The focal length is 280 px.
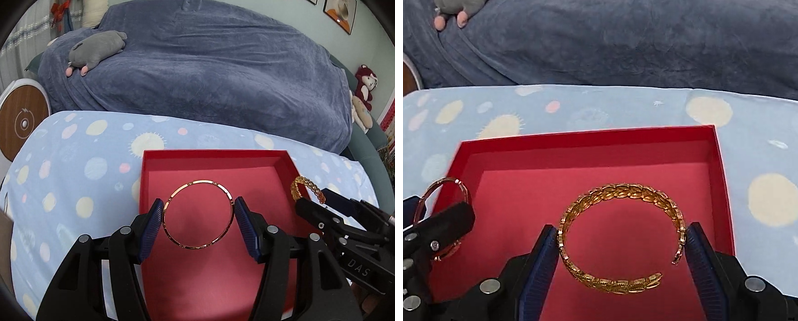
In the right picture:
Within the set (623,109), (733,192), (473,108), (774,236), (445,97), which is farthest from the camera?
(445,97)

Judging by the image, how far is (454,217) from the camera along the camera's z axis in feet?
0.455

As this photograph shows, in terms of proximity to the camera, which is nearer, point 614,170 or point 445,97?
point 614,170

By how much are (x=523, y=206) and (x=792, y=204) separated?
9.57 inches

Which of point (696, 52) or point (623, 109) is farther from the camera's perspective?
point (696, 52)

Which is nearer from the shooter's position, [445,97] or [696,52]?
[445,97]

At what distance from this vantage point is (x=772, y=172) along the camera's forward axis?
0.728 ft

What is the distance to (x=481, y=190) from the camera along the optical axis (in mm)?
280

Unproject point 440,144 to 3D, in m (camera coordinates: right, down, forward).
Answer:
(-0.230, -0.023, 0.356)

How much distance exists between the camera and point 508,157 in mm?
273

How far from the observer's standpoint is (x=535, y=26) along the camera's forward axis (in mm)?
734

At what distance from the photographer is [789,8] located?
1.606ft

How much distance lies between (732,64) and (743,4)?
158 millimetres

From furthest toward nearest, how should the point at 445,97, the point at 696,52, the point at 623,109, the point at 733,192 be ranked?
the point at 696,52 > the point at 445,97 > the point at 623,109 > the point at 733,192

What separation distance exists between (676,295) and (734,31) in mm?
610

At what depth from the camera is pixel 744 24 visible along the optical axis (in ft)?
1.773

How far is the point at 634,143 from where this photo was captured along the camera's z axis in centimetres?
23.5

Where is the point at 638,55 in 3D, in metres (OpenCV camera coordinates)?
(0.095, -0.270, 0.683)

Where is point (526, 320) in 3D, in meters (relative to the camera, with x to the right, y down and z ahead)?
(-0.022, 0.045, 0.069)

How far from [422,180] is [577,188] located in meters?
0.227

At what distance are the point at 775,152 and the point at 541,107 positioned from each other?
0.901ft

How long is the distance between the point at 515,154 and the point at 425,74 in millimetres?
1048

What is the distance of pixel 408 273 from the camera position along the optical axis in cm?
8.4
